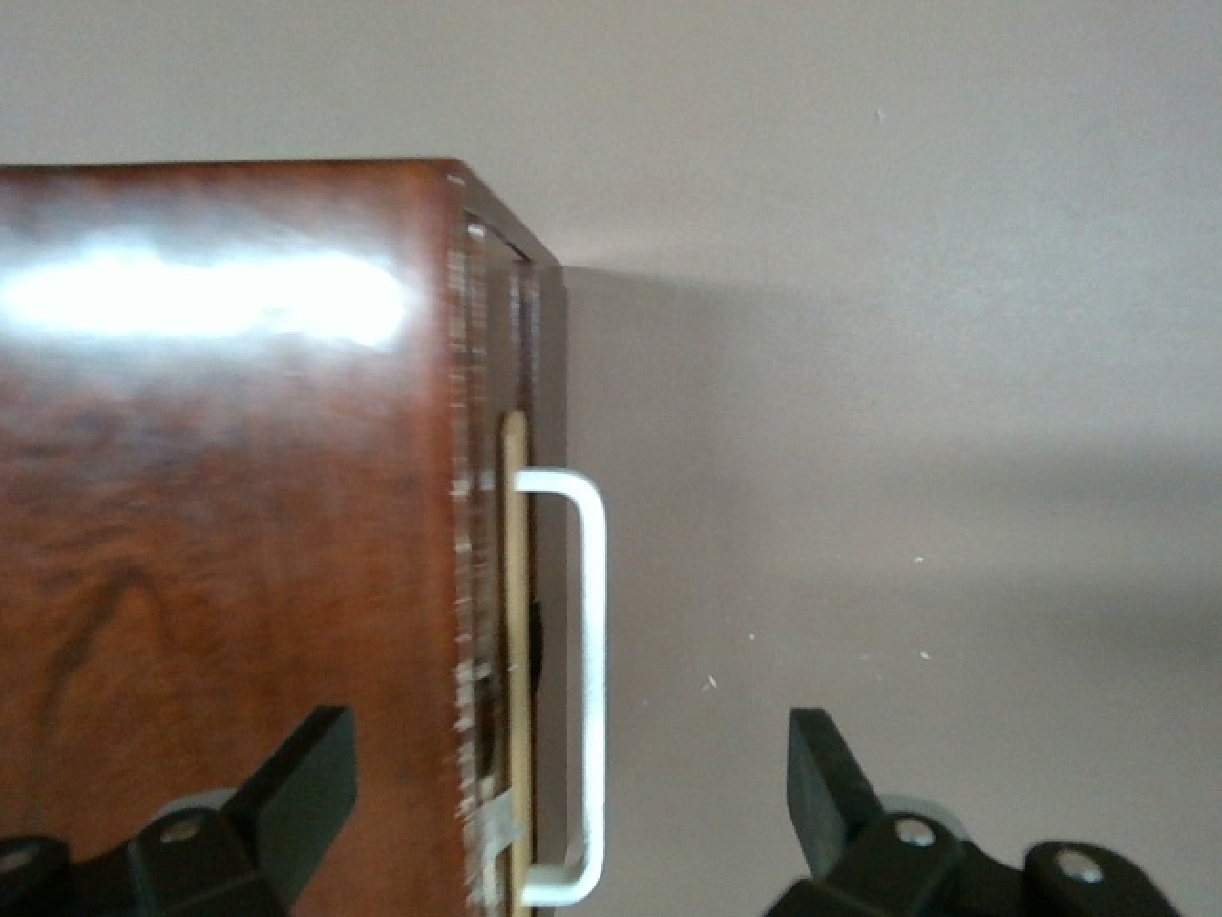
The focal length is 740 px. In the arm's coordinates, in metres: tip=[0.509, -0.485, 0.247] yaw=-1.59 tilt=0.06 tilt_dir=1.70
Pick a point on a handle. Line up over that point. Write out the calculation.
Handle: at (554, 887)
Where the gripper would land: (606, 612)
Gap right in the picture ≈ -0.022 m
Gap up in the picture ≈ -0.109 m
Picture right, in the arm's axes = (cos(yaw), sin(yaw)) = (cos(-1.59), sin(-1.59)) = (-0.019, -1.000)
Picture up, in the arm's axes = (-sin(yaw), cos(yaw)) = (1.000, -0.019)
Move = gap right * picture right + gap up * picture up = -0.022 * (-0.019, -1.000) + (-0.109) * (1.000, -0.019) = (-0.109, 0.024) m
New position = tip + move = (0.509, -0.485) + (-0.109, 0.024) = (0.400, -0.461) m
Distance to move = sqrt((-0.109)^2 + 0.024^2) = 0.112 m
Lined up before moving (within 0.02 m)? 0.112 >= 0.02, so no
